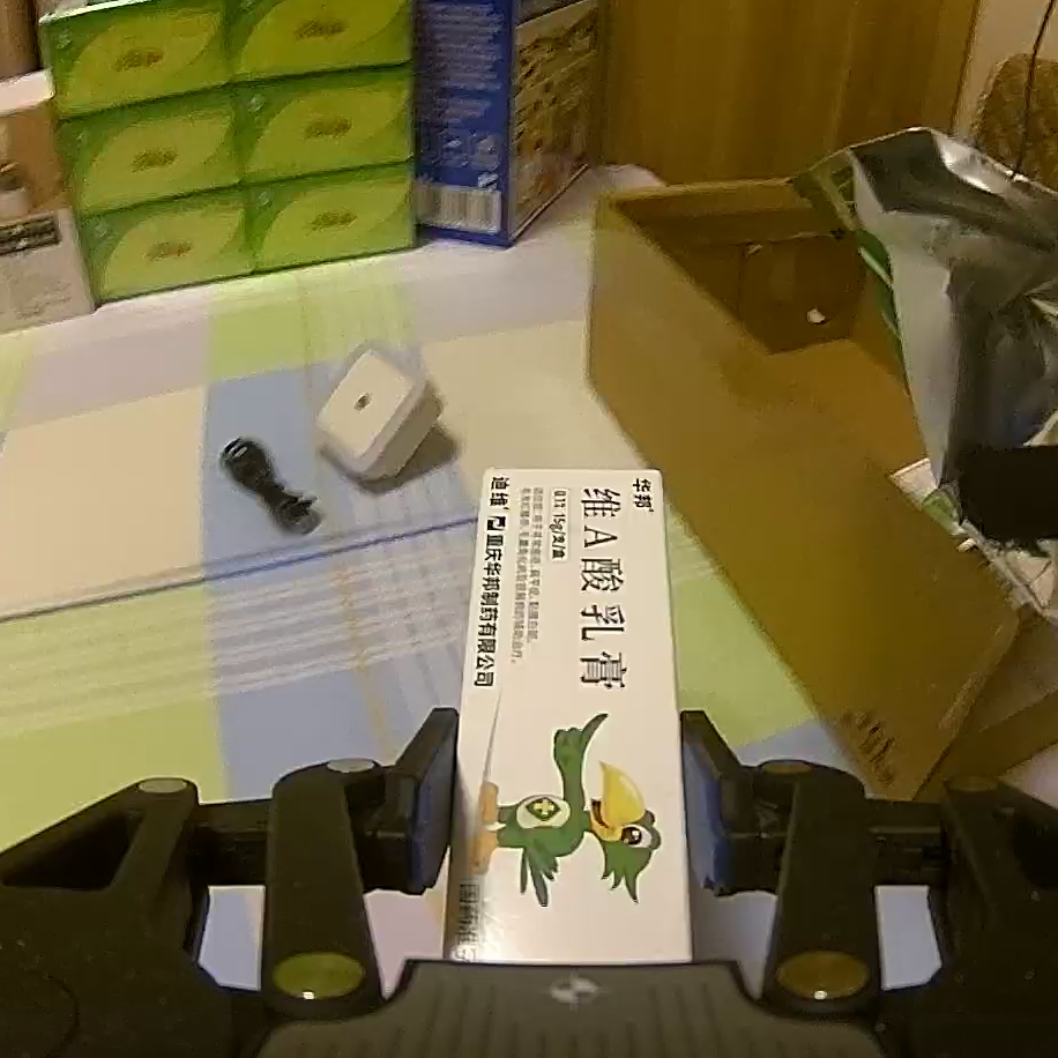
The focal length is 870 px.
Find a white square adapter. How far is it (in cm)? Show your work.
Pixel: (373, 410)
Opposite edges: (342, 471), (414, 360)
Size in pixels = √((414 − 342)² + (471 − 360)²) = 132 px
True size ≈ 7.0 cm
Distance = focal length × true size / size in pixels = 870 × 7.0 / 132 = 46.1 cm
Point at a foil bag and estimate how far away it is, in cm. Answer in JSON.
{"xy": [1052, 341], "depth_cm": 14.7}
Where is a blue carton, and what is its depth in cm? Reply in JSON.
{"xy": [509, 64], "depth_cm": 56.8}
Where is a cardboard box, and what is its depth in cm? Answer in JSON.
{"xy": [775, 433], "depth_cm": 33.6}
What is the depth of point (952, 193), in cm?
14.1
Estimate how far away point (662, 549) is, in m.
0.165
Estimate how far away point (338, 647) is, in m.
0.379
